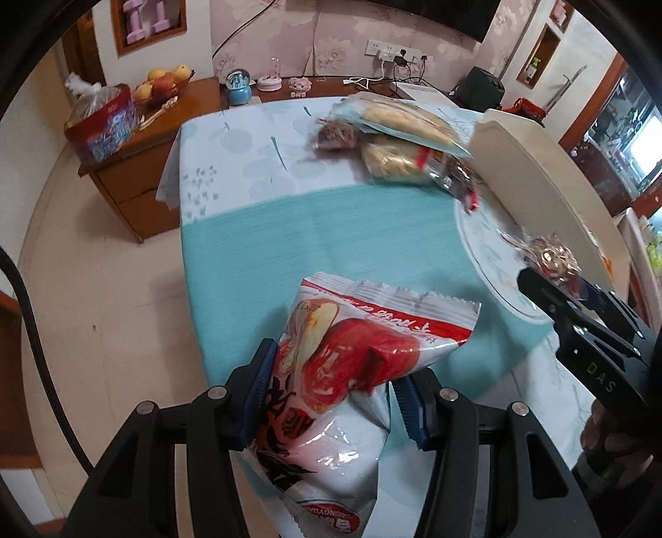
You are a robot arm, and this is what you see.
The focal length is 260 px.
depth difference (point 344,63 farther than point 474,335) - 720 mm
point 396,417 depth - 164 mm
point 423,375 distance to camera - 84 mm
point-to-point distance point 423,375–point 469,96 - 1722 mm
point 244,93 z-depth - 737 mm
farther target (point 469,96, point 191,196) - Point 469,96
